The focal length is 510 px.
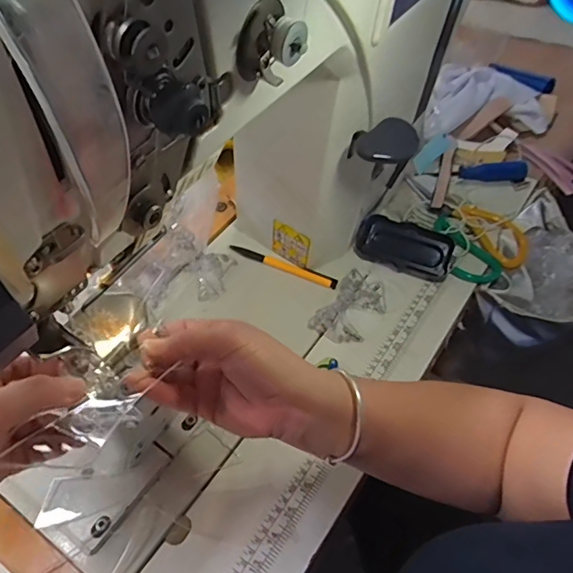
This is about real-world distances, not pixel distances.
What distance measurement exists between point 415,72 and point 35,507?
0.679 meters

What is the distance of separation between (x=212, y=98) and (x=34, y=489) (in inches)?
15.32

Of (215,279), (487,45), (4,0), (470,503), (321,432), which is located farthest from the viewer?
(487,45)

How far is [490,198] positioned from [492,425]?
0.371m

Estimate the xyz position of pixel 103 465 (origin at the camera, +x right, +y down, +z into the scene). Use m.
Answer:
(-0.165, 0.162, 0.458)

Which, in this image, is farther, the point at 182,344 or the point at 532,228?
the point at 532,228

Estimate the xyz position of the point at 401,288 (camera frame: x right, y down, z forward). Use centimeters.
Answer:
(13.3, 0.2, 58.7)

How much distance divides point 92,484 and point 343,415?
255mm

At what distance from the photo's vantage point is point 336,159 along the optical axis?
47.3 cm

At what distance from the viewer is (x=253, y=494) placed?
455 mm

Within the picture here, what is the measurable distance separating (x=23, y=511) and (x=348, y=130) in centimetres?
44.1

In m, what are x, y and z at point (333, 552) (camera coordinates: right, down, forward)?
(0.056, 0.317, 0.605)

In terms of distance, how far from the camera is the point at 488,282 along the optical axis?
583 mm

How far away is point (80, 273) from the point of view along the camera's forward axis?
0.274 metres

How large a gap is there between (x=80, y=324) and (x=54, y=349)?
4.0 centimetres

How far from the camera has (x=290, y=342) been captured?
0.748 meters

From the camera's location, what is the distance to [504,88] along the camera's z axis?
2.494ft

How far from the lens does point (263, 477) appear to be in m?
0.463

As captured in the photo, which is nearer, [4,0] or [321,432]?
[4,0]

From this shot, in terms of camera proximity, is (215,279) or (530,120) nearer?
(215,279)

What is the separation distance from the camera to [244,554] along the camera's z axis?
16.72 inches

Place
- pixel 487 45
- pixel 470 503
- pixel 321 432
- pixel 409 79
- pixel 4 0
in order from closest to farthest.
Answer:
pixel 4 0 < pixel 321 432 < pixel 470 503 < pixel 409 79 < pixel 487 45

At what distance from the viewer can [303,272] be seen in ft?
1.944
